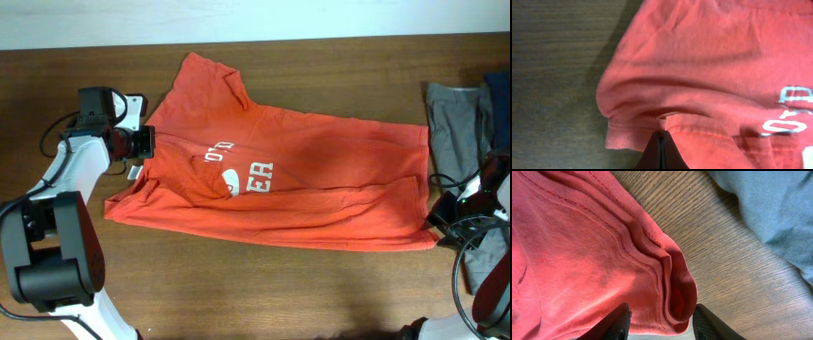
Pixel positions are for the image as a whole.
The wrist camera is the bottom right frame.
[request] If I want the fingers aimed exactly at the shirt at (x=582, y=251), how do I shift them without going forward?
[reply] left by 0.063 meters; up by 0.023 meters
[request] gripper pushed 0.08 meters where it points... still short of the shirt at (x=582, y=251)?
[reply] no
